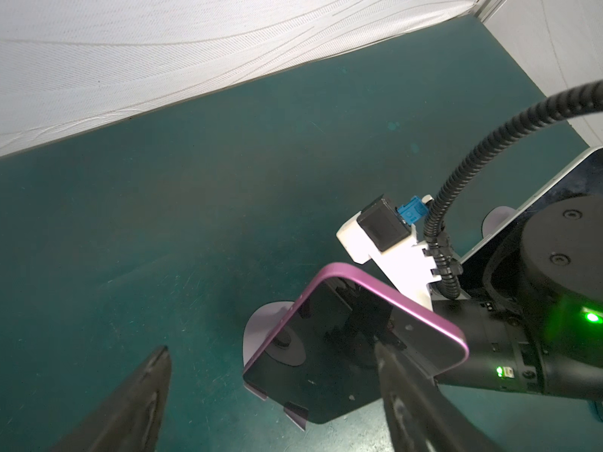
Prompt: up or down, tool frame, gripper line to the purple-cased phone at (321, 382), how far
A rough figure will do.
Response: 6 centimetres down

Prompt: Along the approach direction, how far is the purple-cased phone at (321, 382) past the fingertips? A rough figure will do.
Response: 3 centimetres

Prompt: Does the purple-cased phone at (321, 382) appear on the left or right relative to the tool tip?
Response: Right

